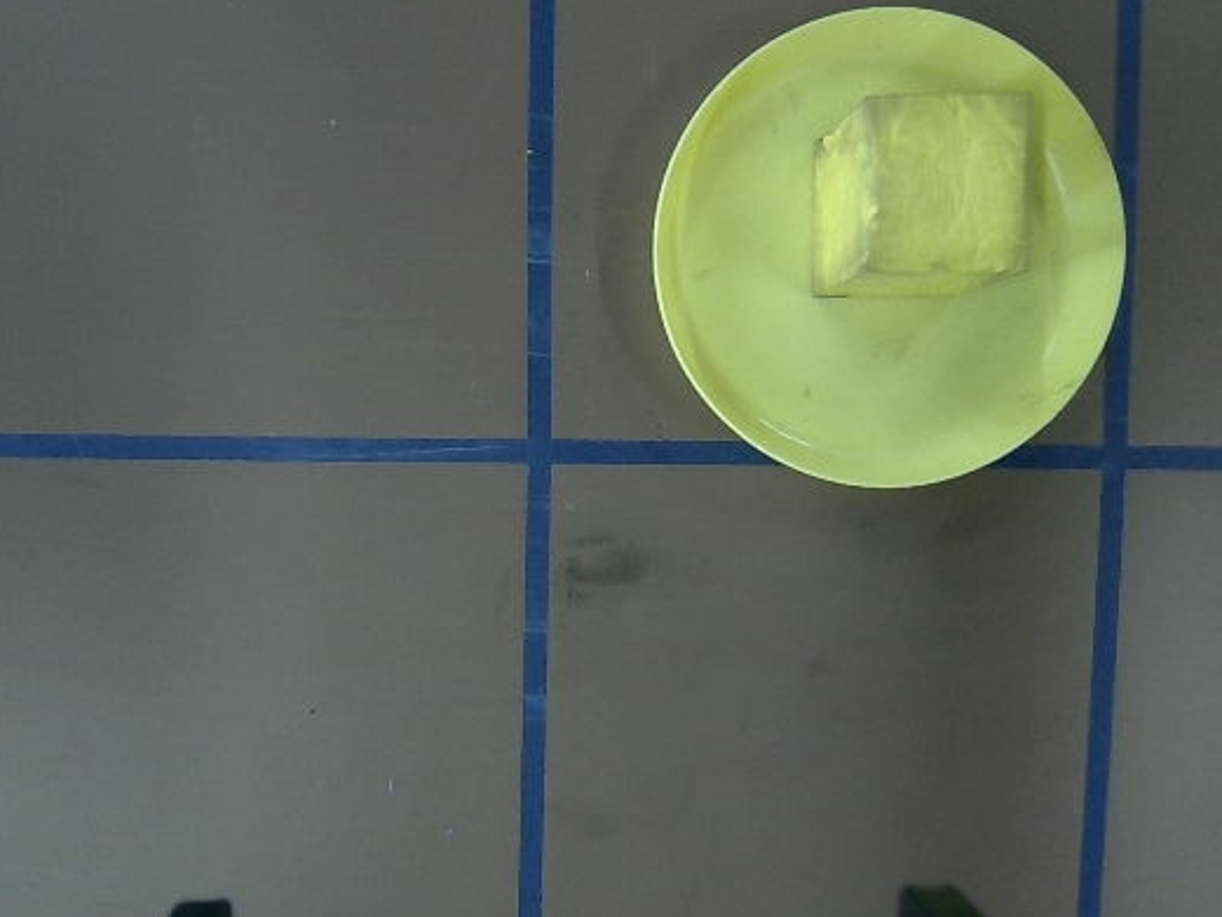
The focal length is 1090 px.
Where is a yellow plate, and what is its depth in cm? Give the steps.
Pixel: (859, 390)
Opposite edges: (720, 415), (1058, 77)
Apparent span = √((1058 - 720)² + (415 - 77)²) = 478 px
True span ≈ 18.2 cm
Distance from the camera = focal length × true span / apparent span = 1090 × 18.2 / 478 = 41.5 cm
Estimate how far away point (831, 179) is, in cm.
42.5
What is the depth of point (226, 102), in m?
0.431
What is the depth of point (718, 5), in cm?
42.9
